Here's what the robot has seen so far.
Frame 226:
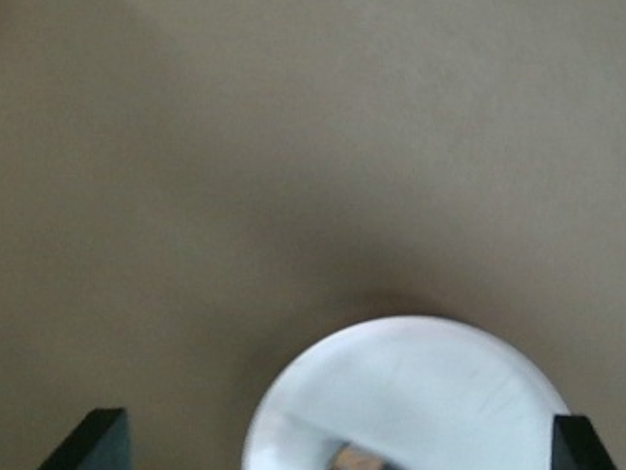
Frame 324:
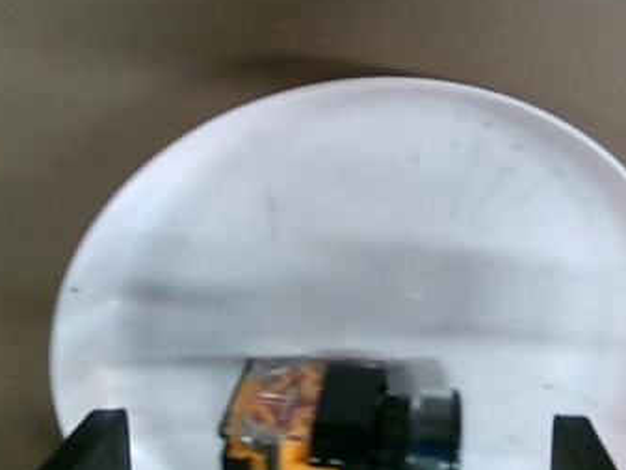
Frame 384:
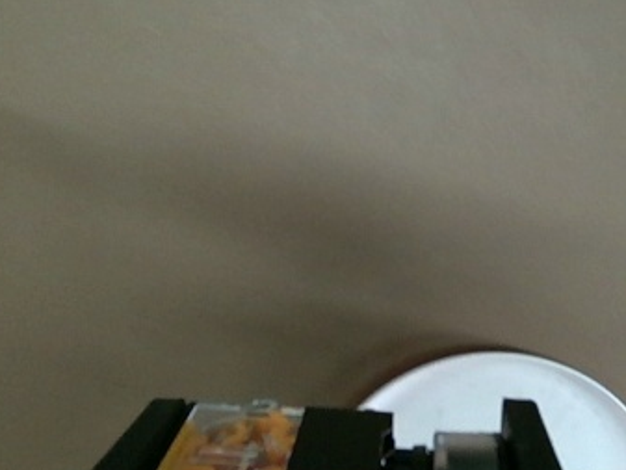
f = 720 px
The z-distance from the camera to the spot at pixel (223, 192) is 14.6in.
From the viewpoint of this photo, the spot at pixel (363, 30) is 13.8in away.
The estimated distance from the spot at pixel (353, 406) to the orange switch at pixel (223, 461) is 9.8in.
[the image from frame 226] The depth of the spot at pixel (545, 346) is 15.6in.
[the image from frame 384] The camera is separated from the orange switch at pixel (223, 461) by 5.6in.
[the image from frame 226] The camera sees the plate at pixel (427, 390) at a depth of 16.2in.
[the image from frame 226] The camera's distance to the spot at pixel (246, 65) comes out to 16.2in.
